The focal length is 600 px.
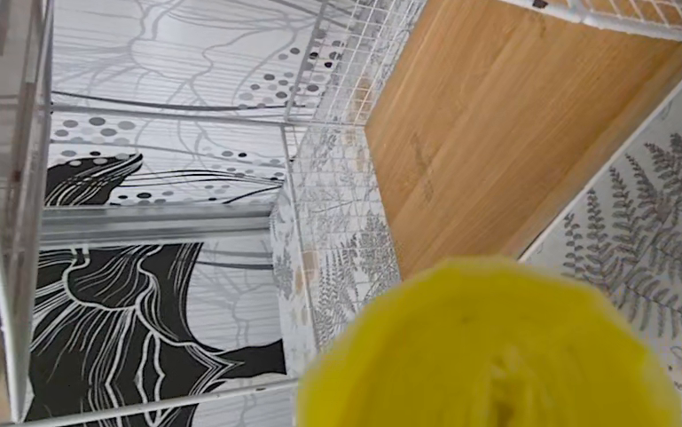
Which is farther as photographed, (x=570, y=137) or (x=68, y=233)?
(x=68, y=233)

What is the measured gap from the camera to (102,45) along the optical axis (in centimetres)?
61.0

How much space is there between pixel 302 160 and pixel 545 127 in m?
0.45

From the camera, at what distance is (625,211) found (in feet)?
0.86

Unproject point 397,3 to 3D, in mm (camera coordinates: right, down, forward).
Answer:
(48, -162, 479)

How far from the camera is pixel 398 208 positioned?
45.9cm

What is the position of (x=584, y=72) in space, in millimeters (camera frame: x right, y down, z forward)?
(117, -63, 265)

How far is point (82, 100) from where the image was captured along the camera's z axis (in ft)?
2.20

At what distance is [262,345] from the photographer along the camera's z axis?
839 millimetres

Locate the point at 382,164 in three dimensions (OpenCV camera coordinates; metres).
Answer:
(0.036, -0.038, 0.484)

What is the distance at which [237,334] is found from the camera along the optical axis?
0.84 metres

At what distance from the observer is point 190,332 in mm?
826

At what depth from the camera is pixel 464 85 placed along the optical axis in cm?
36.6

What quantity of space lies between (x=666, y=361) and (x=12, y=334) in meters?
0.27

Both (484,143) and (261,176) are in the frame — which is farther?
(261,176)

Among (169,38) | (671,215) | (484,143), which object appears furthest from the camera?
(169,38)

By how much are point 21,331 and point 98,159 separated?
474 mm

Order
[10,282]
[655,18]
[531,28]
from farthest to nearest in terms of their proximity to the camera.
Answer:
[531,28] > [10,282] > [655,18]

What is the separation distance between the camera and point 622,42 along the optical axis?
0.789ft

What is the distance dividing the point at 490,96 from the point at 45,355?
62.2 cm

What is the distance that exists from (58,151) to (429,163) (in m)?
0.48

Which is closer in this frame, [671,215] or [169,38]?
[671,215]

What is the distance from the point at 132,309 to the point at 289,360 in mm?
205
